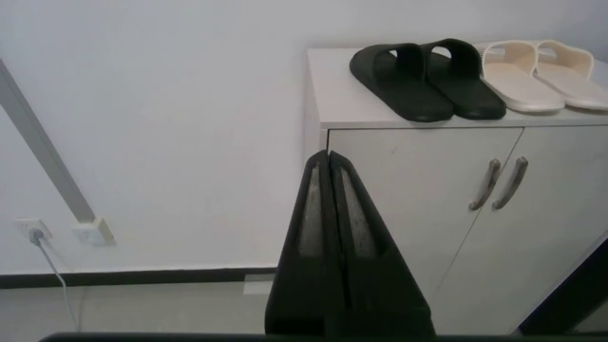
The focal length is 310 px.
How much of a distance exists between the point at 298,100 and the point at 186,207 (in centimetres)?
35.6

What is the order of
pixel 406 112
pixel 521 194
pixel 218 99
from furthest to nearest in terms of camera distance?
pixel 218 99
pixel 521 194
pixel 406 112

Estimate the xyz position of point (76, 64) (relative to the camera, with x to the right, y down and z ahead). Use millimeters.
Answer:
(-364, -177, 496)

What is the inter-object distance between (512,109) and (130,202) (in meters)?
0.71

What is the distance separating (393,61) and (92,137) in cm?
54.4

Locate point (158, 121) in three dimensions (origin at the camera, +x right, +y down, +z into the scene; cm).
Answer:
(-26.2, -9.6, 56.4)

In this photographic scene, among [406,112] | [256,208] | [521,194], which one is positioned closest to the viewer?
[406,112]

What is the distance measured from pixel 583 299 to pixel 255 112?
757 mm

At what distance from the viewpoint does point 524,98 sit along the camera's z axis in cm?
33.9

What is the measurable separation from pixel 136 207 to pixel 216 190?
0.19 metres

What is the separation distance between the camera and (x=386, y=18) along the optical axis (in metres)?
0.49

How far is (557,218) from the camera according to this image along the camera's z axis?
0.44m

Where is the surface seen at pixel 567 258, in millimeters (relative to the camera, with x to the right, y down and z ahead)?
(438, 141, 502)

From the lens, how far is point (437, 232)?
0.43 meters

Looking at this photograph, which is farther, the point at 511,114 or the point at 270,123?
the point at 270,123

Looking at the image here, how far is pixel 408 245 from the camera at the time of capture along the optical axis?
0.45m

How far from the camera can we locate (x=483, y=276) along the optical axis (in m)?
0.53

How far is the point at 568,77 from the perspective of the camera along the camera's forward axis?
383 millimetres

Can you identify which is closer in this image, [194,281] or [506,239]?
[506,239]

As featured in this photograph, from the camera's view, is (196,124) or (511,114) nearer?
(511,114)

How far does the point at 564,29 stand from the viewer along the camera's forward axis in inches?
20.81

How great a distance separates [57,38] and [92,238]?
44.7 cm

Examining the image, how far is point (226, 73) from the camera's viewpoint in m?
0.52
